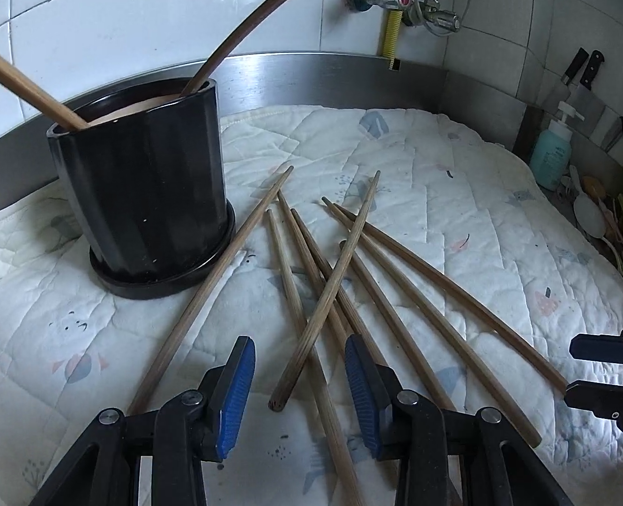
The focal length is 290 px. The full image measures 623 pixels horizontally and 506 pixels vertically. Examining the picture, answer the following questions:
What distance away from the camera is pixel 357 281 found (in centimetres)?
18.2

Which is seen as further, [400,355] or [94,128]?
[400,355]

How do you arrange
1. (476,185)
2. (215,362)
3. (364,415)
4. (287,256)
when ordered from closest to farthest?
(364,415)
(215,362)
(287,256)
(476,185)

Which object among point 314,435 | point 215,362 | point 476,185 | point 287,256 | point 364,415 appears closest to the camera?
point 364,415

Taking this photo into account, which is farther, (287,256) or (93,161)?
(287,256)

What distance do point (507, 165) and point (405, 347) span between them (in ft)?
1.176

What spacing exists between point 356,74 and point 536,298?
323mm

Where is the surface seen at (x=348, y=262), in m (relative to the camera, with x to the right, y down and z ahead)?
(0.024, 0.006, 0.182)

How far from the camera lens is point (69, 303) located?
0.471 ft

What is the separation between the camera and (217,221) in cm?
17.5

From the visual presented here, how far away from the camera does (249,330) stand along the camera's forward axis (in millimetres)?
150

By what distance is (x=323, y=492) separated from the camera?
0.300ft

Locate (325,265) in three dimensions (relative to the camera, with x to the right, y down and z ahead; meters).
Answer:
(0.009, 0.008, 0.184)

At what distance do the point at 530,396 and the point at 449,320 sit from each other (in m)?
0.077

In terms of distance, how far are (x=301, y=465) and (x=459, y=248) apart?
0.639 ft

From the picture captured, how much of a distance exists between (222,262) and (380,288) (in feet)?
0.325

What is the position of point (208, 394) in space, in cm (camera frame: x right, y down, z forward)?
(-3.2, 4.5, 7.9)

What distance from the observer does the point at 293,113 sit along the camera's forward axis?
288 mm

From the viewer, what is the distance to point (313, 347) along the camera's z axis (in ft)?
0.474

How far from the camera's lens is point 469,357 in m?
0.141

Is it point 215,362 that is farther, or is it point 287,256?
point 287,256

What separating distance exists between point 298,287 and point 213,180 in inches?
3.22

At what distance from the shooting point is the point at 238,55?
0.745 feet
